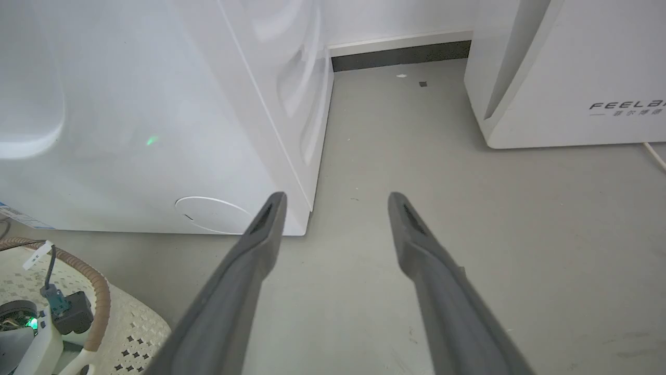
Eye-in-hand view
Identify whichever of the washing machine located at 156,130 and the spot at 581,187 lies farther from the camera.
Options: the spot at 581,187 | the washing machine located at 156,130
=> the spot at 581,187
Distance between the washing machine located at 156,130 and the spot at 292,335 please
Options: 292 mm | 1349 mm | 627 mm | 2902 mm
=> 292 mm
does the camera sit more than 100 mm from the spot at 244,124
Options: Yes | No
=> Yes
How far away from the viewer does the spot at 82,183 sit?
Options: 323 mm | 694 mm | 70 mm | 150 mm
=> 323 mm
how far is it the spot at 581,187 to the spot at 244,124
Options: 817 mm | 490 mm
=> 490 mm
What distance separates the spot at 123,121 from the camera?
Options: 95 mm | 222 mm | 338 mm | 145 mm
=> 222 mm
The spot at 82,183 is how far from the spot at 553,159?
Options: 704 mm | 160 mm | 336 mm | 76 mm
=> 704 mm
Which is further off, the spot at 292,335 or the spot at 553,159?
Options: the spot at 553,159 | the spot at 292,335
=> the spot at 553,159
